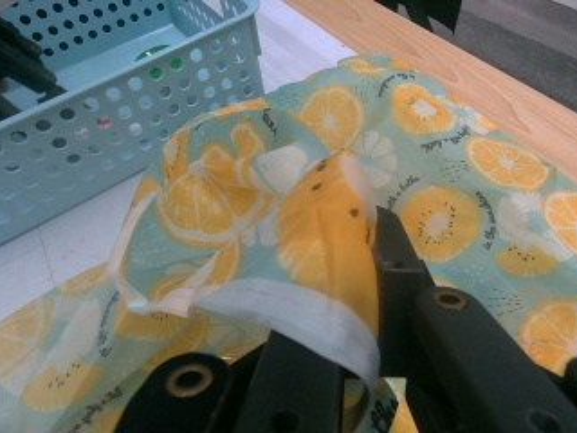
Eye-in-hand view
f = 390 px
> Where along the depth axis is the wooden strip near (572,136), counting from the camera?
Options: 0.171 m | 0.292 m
0.292 m
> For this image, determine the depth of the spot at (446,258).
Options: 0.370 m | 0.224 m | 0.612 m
0.224 m
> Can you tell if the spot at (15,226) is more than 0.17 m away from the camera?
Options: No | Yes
Yes
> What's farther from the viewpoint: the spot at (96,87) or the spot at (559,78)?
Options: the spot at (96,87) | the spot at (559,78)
the spot at (559,78)
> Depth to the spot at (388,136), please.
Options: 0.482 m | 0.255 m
0.255 m
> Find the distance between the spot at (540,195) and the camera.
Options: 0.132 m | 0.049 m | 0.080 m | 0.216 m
0.216 m
